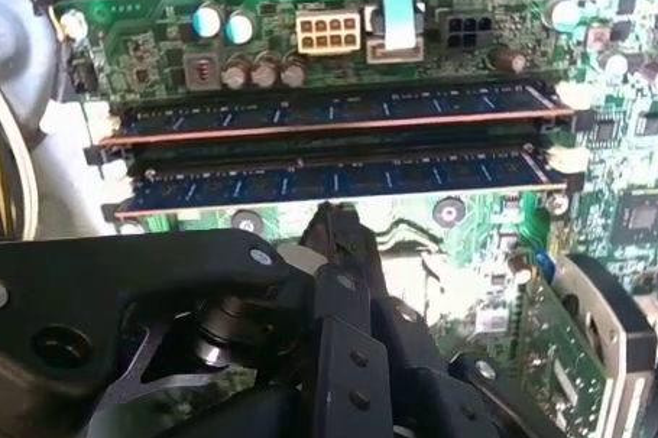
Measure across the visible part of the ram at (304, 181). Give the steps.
True size: about 13.1 cm
Endpoints: (135, 192), (548, 167)
Size in the image = sqrt((548 - 135)^2 + (192 - 167)^2) = 414 px
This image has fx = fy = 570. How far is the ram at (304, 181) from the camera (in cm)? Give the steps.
Depth = focal length * true size / size in the image = 570 * 13.1 / 414 = 18.0 cm
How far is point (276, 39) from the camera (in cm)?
17.6
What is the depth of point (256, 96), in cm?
18.0
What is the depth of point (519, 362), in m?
0.236
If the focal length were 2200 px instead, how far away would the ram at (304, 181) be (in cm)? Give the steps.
Depth = focal length * true size / size in the image = 2200 * 13.1 / 414 = 69.6 cm
